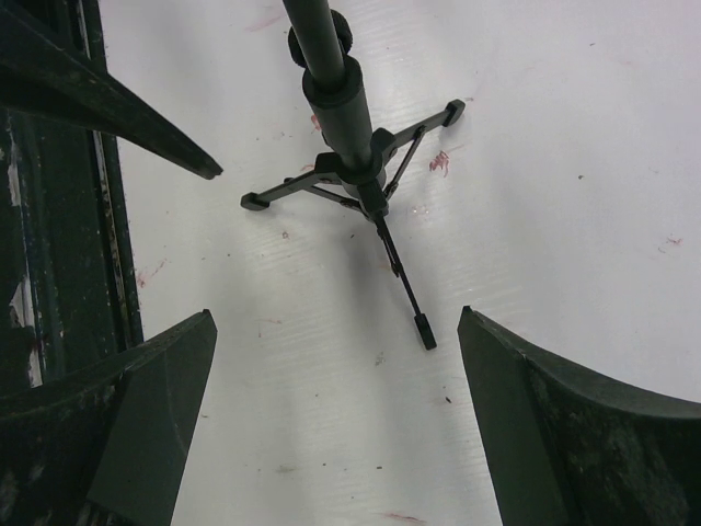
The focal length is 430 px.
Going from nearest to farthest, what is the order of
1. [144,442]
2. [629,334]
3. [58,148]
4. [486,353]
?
[144,442], [486,353], [629,334], [58,148]

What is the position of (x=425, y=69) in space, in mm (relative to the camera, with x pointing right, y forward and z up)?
(51, 305, 140)

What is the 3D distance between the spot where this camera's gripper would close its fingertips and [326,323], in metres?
0.141

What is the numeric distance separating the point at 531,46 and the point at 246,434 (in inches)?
12.96

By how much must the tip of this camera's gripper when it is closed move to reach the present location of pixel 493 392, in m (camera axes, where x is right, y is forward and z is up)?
(0.043, -0.035, -0.014)

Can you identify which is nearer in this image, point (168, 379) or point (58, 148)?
point (168, 379)

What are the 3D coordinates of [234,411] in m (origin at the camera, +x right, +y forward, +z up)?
(-0.080, 0.289, -0.098)

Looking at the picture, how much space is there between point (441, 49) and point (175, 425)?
296mm

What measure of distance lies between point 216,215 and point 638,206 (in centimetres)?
28.4

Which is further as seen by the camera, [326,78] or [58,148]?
[58,148]

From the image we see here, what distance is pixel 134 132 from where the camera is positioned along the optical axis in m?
0.097

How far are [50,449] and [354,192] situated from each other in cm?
15.8

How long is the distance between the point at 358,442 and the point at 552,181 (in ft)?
0.693

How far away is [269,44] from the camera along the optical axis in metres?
0.326

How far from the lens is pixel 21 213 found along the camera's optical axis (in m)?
0.334

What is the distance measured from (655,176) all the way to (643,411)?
0.270 m

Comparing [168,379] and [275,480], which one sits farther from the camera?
[275,480]

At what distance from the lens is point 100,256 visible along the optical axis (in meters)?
0.321

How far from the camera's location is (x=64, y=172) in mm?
336

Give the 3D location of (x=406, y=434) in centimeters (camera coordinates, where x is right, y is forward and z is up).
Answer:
(3.4, 27.1, -10.7)

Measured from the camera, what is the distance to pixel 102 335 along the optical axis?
31.0 centimetres

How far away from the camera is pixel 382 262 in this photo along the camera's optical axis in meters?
0.289

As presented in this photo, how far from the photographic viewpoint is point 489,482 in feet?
0.852

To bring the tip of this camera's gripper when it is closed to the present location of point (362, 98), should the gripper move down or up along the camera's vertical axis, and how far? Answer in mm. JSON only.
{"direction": "up", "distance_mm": 73}

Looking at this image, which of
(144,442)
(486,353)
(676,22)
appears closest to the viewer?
(144,442)

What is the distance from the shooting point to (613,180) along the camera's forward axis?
276mm

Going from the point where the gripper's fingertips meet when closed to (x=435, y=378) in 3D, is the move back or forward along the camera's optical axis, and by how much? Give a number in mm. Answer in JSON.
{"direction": "forward", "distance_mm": 124}
